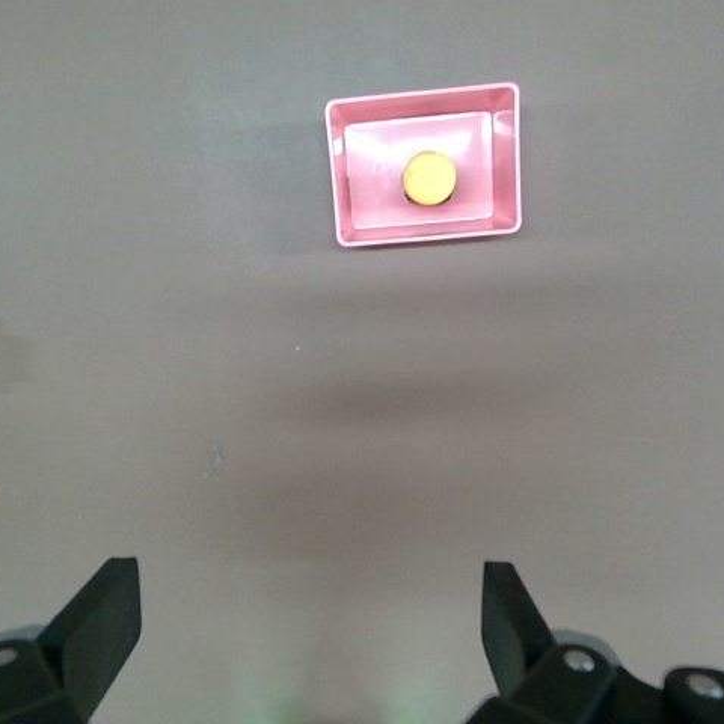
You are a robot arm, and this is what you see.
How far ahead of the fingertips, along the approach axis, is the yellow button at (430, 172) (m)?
About 0.289 m.

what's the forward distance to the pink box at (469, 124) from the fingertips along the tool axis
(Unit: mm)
About 359 mm.

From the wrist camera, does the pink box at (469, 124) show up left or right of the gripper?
Right.

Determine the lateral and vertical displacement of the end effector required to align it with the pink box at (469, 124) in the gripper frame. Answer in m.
Right by 0.112 m / up by 0.224 m.

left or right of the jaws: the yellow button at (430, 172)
Right.

